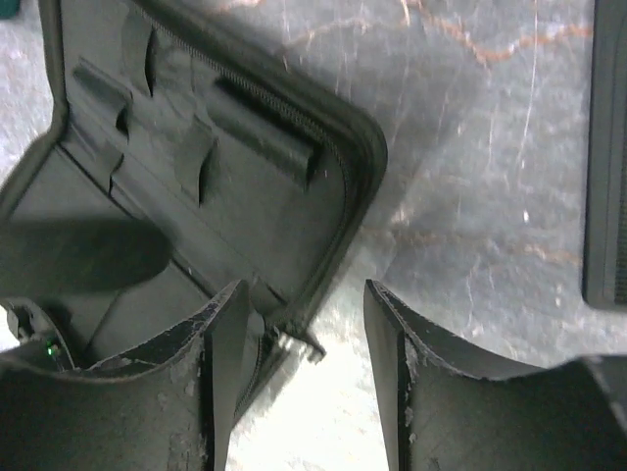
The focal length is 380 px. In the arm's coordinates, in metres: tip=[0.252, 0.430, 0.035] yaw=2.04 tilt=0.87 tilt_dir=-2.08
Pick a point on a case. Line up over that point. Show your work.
Case: pixel (186, 131)
Where the gripper would land: (321, 283)
Error right in the picture ~ -0.069 m
Error up in the picture ~ 0.063 m
Picture right, in the arm's axes = (cos(yaw), sin(yaw)) = (cos(2.04), sin(2.04)) = (-0.452, 0.892)
Picture up, in the arm's axes = (-sin(yaw), cos(yaw)) = (-0.892, -0.452)
Move = error right * picture right + error up * picture up = -0.069 * (-0.452, 0.892) + 0.063 * (-0.892, -0.452) = (-0.025, -0.090) m
New position = tip + move = (0.252, 0.430) + (-0.025, -0.090) = (0.227, 0.340) m
Distance to move = sqrt((-0.025)**2 + (-0.090)**2) = 0.093 m
Lined up to begin with (within 0.02 m)? 0.093 >= 0.02, so no
